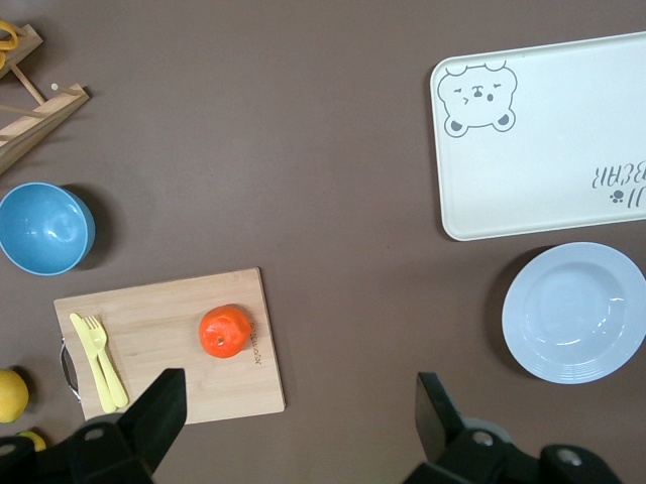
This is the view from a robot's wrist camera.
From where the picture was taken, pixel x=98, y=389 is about 62 centimeters away.
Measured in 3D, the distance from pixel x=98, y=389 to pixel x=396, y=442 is 49 centimeters.
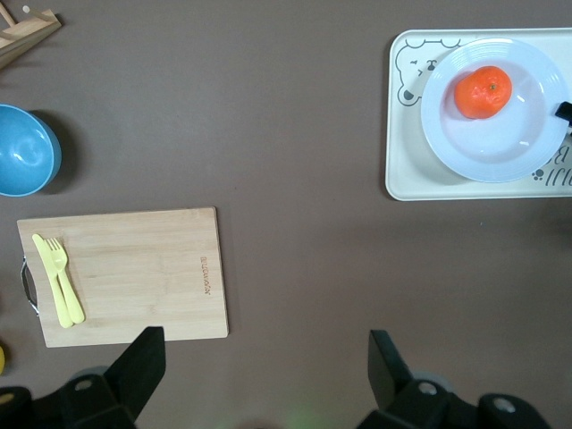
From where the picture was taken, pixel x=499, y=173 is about 58 centimeters away.
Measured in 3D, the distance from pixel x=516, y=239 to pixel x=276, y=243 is 42 centimeters.
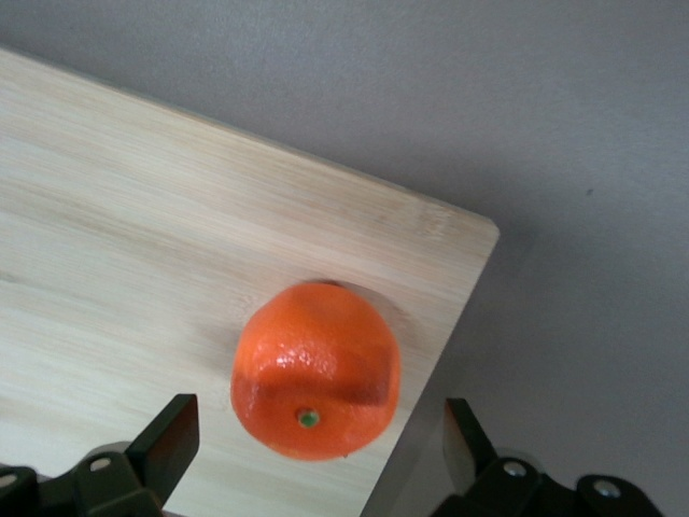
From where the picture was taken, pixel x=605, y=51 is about 18 centimeters away.
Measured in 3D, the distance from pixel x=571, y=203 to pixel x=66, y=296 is 26 centimeters.
